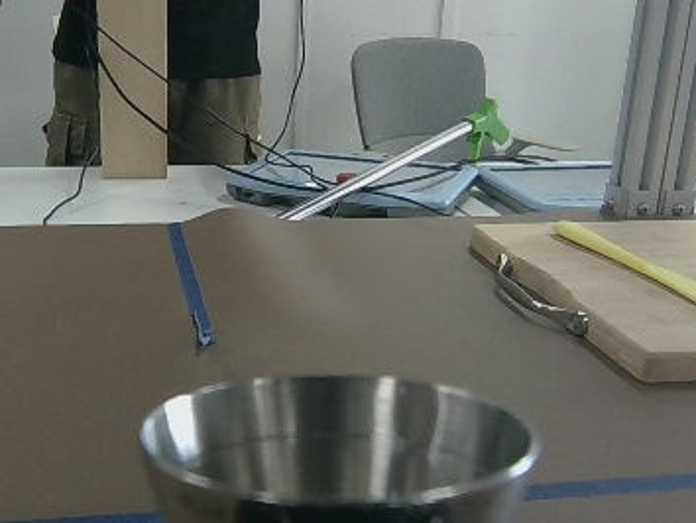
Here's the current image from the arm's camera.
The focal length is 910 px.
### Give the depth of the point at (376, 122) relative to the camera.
2308 mm

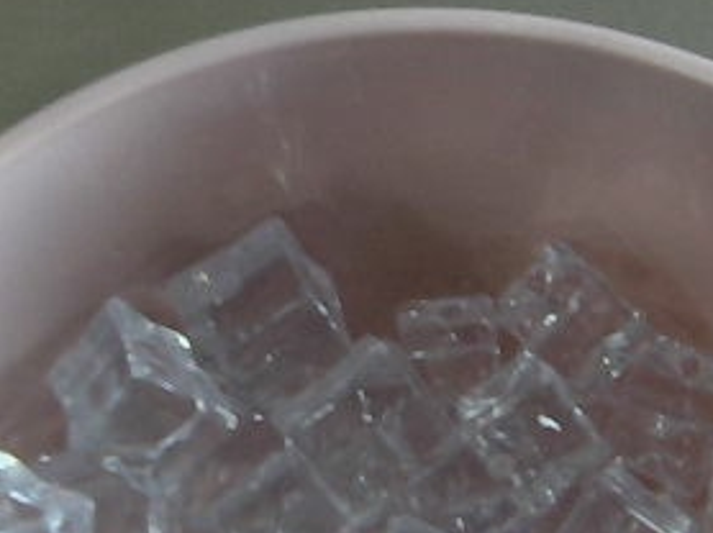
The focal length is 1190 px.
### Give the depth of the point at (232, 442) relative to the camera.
207 mm

